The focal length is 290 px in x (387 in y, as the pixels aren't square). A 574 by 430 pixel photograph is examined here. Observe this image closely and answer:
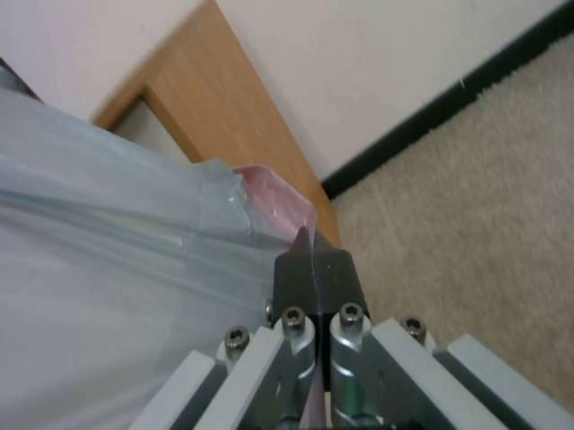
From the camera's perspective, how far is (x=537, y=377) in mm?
349

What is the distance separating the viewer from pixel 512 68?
60.9cm

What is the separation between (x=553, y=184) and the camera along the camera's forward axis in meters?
0.448

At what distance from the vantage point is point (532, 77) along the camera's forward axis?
0.576 m

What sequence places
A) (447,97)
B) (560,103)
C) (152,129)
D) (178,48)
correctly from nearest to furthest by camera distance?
(152,129) → (178,48) → (560,103) → (447,97)

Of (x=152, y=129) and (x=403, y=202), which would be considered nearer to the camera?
(x=152, y=129)

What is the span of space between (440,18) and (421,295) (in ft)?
1.320

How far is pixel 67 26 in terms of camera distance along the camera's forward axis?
55.9cm

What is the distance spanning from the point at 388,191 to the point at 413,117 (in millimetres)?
138

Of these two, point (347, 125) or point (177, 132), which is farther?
point (347, 125)

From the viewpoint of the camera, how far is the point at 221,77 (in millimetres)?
414

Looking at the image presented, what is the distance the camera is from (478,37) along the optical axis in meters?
0.581

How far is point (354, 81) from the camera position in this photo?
620 millimetres

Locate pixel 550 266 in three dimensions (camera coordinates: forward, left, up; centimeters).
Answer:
(39.7, -36.0, -5.0)

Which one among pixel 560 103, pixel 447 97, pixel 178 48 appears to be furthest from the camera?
pixel 447 97

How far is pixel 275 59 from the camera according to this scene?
0.594 metres

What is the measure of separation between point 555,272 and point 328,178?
44.5 centimetres

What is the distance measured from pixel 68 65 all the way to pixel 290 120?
464 mm

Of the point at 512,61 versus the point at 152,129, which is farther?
the point at 512,61

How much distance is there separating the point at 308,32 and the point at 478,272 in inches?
17.28

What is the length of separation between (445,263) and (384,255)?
11.3 cm

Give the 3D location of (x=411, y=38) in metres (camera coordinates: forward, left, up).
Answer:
(0.580, -0.247, 0.268)

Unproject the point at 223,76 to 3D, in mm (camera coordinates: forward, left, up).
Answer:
(426, 92, 154)
